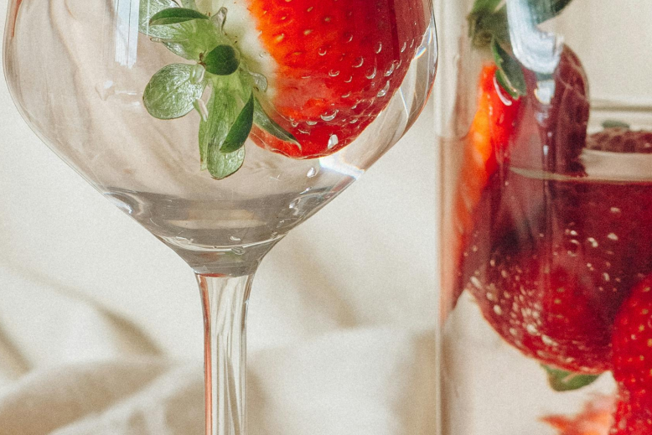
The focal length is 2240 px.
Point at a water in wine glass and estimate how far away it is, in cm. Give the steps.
Pixel: (218, 61)
Edges: (8, 69), (431, 65)
Apparent size = √((431 - 8)² + (69 - 65)²) = 423 px
Physical size ≈ 7.8 cm
Depth = focal length × physical size / apparent size = 2240 × 7.8 / 423 = 41.3 cm
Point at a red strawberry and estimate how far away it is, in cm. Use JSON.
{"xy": [613, 256], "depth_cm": 48.6}
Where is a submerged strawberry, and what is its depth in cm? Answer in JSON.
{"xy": [513, 118], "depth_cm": 49.8}
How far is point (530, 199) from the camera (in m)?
0.495
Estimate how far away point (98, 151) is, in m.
0.414
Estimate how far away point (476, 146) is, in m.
0.508
